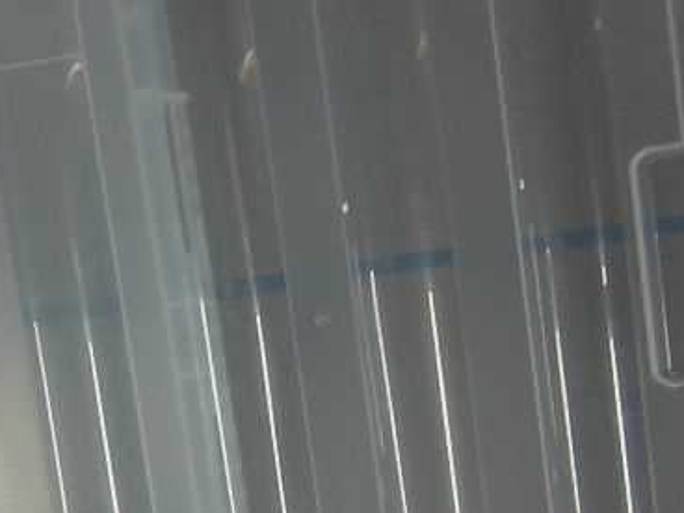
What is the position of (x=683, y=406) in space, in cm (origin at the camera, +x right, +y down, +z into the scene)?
(19.7, 8.7, 51.6)

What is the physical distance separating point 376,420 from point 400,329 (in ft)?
0.18

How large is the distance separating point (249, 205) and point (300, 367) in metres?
0.10

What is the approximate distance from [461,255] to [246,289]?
4.91 inches

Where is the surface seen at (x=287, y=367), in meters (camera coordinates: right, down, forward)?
(-0.032, 0.064, 0.496)

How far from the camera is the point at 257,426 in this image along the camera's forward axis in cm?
49.5

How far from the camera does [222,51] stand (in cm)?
49.1

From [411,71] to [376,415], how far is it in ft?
0.64

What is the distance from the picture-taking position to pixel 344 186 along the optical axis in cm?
49.8

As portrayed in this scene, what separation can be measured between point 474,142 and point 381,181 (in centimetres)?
5.7

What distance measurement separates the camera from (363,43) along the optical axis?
0.50 m

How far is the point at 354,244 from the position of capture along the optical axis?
1.637ft

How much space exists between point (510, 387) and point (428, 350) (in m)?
0.05

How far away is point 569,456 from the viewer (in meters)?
0.51

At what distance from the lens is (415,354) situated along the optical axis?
503 mm

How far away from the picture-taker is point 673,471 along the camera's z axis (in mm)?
516

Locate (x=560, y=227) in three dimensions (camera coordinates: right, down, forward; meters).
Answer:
(0.124, -0.016, 0.509)

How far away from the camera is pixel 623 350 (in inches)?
20.21
